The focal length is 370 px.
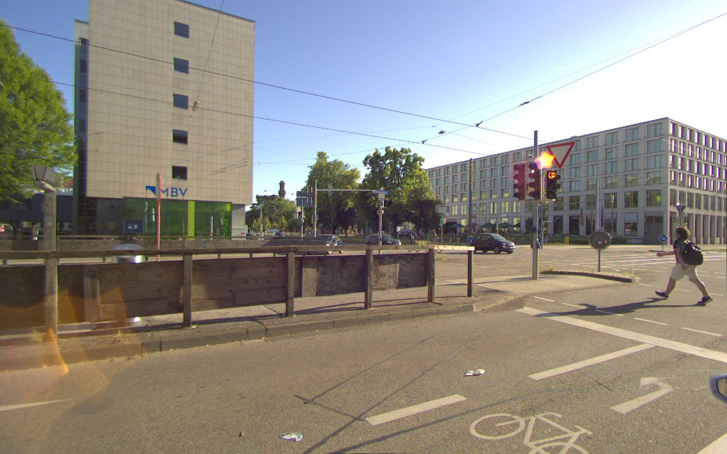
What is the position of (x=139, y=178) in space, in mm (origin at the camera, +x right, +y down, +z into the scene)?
(-20765, -4470, 34057)

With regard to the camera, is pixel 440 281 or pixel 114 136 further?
pixel 114 136

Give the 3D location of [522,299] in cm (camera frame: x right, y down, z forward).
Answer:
(332, 142, 790)

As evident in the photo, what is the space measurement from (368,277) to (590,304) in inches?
188

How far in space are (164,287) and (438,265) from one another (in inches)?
468

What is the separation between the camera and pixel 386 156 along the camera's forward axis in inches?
2693

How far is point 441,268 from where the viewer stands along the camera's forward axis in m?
14.2

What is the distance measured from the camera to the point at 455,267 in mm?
14886

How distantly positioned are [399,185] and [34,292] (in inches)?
2533

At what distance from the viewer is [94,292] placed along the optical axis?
4.53 metres

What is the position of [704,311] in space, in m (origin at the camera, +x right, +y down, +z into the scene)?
(6.40, 1.49, 7.05)

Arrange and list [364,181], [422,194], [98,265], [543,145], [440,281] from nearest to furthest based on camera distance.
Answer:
[98,265]
[440,281]
[543,145]
[422,194]
[364,181]

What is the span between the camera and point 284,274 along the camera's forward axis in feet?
18.7

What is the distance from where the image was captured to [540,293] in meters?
8.68

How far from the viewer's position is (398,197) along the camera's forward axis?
61.5 metres

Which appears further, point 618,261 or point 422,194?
point 422,194

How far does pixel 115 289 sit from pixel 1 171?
26666 mm

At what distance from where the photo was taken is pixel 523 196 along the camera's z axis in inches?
445

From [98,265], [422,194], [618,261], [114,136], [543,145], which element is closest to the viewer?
[98,265]

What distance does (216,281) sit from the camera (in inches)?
207

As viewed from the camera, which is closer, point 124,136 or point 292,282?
point 292,282

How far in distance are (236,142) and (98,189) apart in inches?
500

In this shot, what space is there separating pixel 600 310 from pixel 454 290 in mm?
2809
